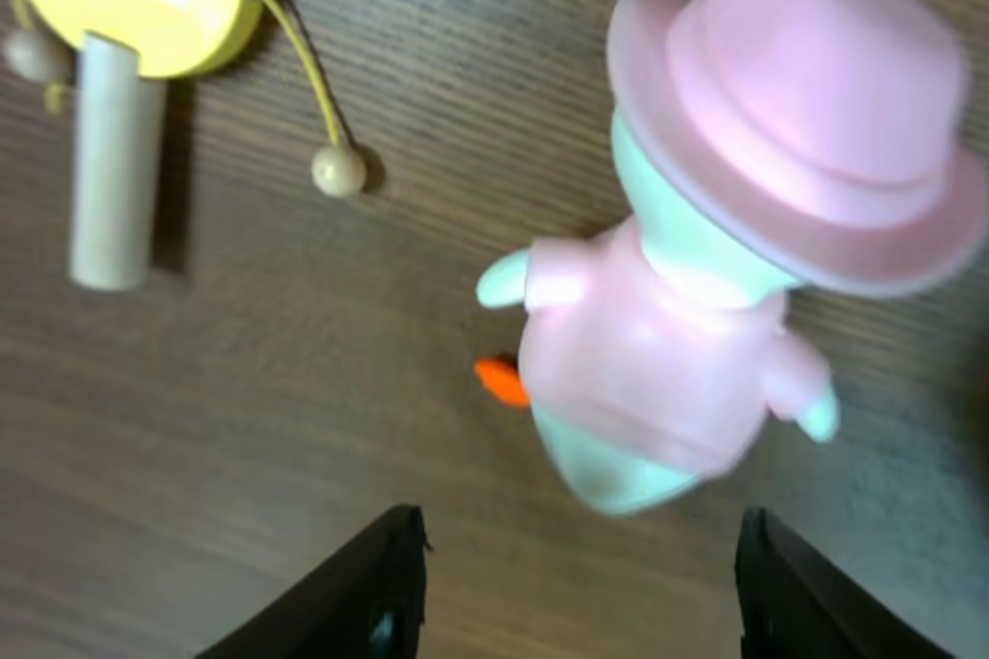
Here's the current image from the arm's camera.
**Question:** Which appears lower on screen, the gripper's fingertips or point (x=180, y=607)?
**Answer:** point (x=180, y=607)

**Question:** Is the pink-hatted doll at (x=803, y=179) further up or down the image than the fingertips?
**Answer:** up

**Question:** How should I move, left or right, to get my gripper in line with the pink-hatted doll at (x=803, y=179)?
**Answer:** right

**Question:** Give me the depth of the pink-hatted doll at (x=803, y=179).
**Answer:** 0.090 meters

